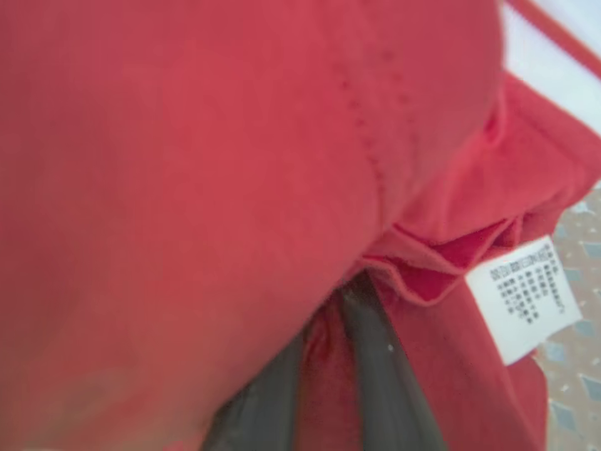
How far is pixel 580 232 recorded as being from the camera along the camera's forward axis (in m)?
0.10

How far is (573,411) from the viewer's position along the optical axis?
0.07 metres

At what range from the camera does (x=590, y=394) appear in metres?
0.07

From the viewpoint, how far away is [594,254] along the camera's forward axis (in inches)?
3.56

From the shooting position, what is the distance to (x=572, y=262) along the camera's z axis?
0.09 meters

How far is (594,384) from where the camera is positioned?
7.4 cm
